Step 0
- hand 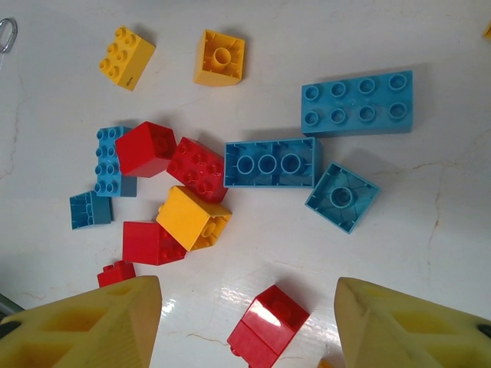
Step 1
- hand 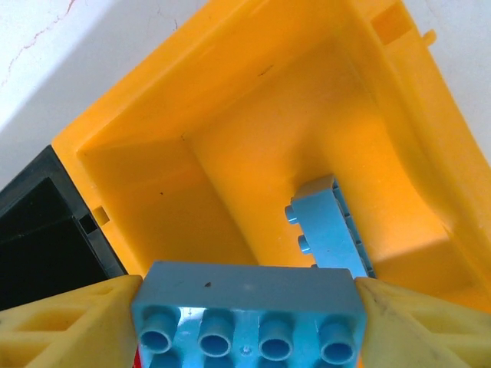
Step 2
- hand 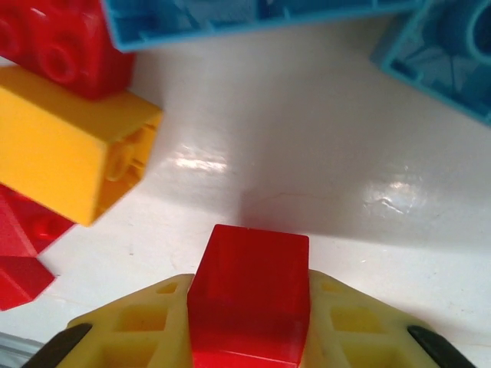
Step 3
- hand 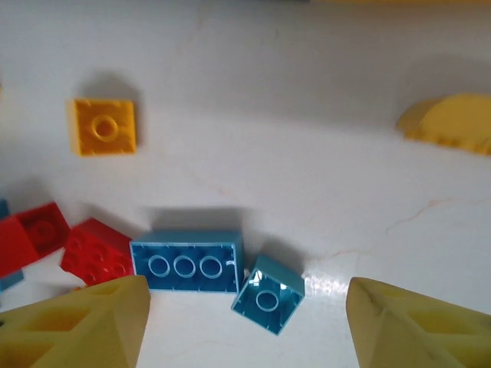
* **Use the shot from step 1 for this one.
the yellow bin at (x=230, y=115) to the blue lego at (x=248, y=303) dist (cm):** 11.3
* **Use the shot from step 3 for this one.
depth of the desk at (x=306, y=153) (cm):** 17.2
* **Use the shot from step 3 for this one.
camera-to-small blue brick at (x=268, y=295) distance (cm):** 17.7
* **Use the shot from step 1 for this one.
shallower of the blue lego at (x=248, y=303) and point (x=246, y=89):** blue lego at (x=248, y=303)
